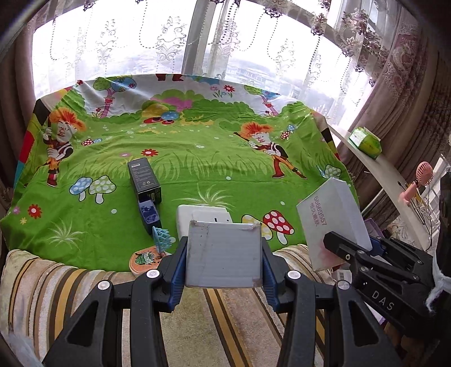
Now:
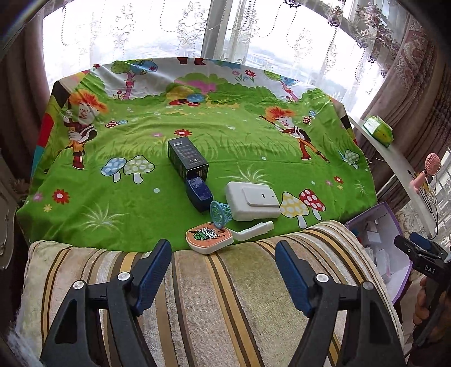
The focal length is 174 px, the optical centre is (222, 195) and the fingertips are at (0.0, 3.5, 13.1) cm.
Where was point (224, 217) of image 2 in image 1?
[160, 244]
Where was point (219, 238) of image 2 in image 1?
[153, 265]
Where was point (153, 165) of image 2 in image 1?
[115, 185]
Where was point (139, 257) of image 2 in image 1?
[84, 274]
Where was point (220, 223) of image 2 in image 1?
[158, 249]
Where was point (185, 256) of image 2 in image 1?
[120, 279]
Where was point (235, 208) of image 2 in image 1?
[181, 233]
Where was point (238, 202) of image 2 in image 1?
[184, 227]
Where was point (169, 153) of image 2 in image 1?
[129, 174]
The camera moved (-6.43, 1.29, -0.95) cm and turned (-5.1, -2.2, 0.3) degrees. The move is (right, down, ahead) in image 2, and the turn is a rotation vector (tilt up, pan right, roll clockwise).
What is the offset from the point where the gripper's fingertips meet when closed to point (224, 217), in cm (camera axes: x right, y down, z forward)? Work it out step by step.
Same point in image 1: (160, 244)
Lens distortion: too large to triangulate
Estimated depth ~ 20.0 cm
Right of the camera = (x - centre x) * depth / focal length = (224 - 222) * 20.0 / 174 = 0.2 cm
Down from the camera = (y - centre y) * depth / focal length = (217 - 195) * 20.0 / 174 = 2.5 cm
Offset = (right, down, depth) - fingertips = (0.2, 2.5, 20.0) - (0.0, 3.5, 13.1) = (0.2, -1.0, 6.9) cm
If I closed now, would that point be between the fingertips? no
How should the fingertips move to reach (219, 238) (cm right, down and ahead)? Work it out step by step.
Same point in image 1: (153, 265)
Lens distortion: too large to triangulate
Estimated depth ~ 18.5 cm
Right of the camera = (x - centre x) * depth / focal length = (219 - 222) * 18.5 / 174 = -0.3 cm
Down from the camera = (y - centre y) * depth / focal length = (238 - 195) * 18.5 / 174 = 4.6 cm
Offset = (right, down, depth) - fingertips = (-0.3, 4.6, 18.5) - (0.0, 3.5, 13.1) = (-0.3, 1.1, 5.4) cm
If I closed now, would that point be between the fingertips? no
